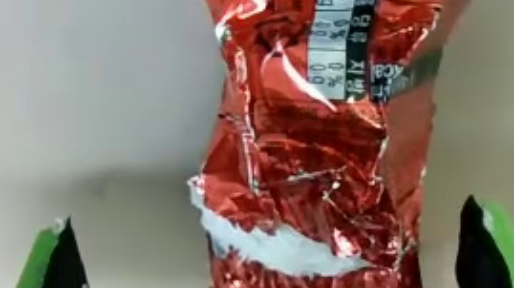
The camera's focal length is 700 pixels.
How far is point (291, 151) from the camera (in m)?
0.11
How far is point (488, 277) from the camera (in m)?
0.12
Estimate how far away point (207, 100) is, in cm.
16.1
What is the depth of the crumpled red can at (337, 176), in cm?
12.7
